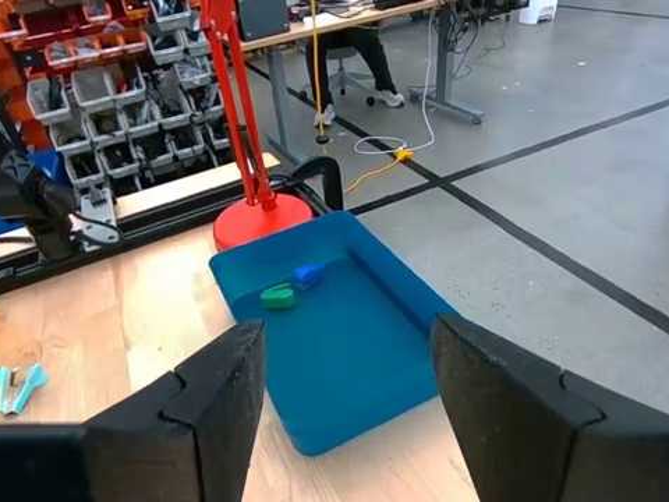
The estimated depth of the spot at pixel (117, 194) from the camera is 227.3 centimeters.
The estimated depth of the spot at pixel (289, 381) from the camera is 45.5 centimeters.
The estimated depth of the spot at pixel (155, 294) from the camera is 58.2 centimeters.
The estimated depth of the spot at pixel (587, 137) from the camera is 270.3 centimeters.
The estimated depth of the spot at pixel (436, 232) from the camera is 207.4 centimeters.
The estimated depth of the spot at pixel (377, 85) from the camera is 328.9 centimeters.
